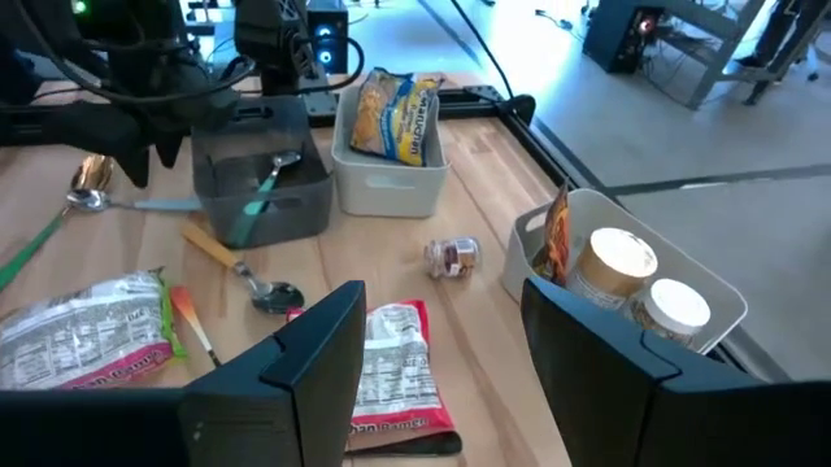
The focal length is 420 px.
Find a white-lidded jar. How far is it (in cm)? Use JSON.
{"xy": [616, 265], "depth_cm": 34.7}
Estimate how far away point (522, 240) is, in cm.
44.8
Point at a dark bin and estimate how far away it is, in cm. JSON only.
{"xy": [266, 131], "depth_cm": 59.7}
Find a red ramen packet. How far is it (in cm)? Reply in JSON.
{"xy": [403, 423], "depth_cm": 33.0}
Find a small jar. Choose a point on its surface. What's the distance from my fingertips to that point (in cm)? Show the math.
Where the fingertips would meet: at (454, 303), depth ≈ 10.9 cm
Small jar: at (451, 254), depth ≈ 44.5 cm
Ahead = object depth − fingertip depth = 44.5 − 10.9 = 33.6 cm
Right of the fingertips ≈ 2.9 cm
Down from the fingertips ≈ 0.6 cm
Distance = √(ahead² + right² + down²) = √(33.6² + 2.9² + 0.6²) = 33.7 cm
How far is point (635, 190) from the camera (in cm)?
215.4
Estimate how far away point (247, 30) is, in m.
0.530
